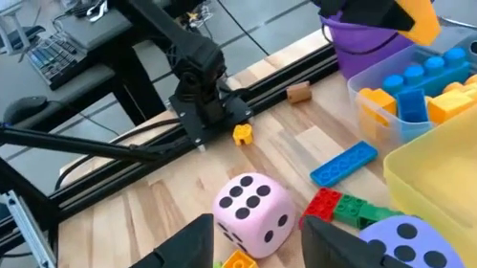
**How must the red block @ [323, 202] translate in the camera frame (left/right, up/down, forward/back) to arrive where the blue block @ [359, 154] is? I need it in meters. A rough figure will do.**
0.06 right, 0.07 up, 0.04 forward

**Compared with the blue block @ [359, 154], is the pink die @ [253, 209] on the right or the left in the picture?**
left

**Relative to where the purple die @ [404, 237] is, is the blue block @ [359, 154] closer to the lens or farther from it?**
farther

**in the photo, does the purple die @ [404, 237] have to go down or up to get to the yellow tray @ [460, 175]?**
up

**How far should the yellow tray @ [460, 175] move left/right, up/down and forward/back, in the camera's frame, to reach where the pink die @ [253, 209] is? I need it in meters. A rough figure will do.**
0.26 left, 0.04 down, 0.03 back

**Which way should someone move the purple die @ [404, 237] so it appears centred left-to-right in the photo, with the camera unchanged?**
left

